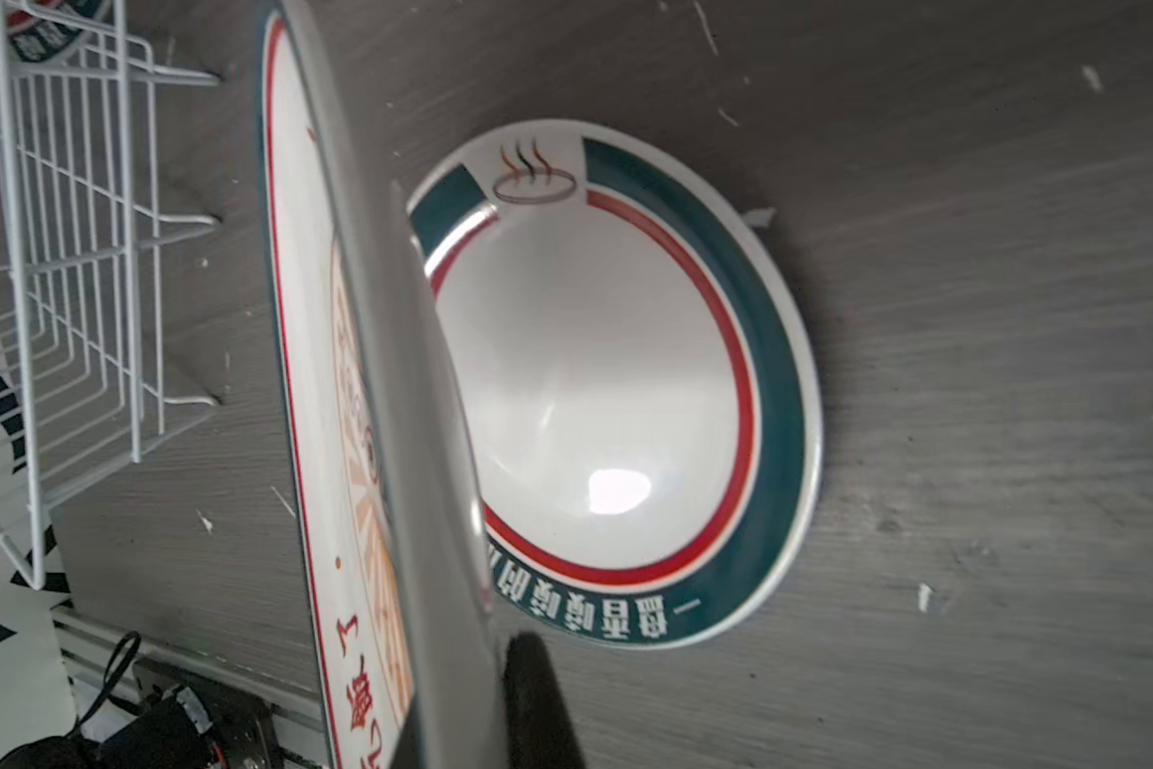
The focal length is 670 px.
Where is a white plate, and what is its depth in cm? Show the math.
Pixel: (628, 342)
Edge pixels: (573, 122), (692, 639)
Size in the image = √((692 - 573)² + (639 - 122)²) = 531 px
Real size ≈ 16.4 cm
Depth = focal length × real size / size in the image = 670 × 16.4 / 531 = 20.7 cm
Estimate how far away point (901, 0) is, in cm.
17.3
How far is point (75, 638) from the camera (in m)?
0.688
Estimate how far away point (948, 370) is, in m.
0.181
